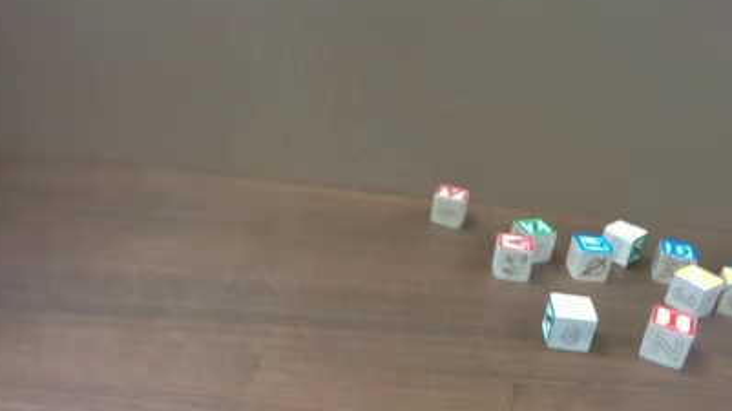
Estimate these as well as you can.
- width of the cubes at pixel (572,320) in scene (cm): 3.8
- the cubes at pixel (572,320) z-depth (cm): 41.3
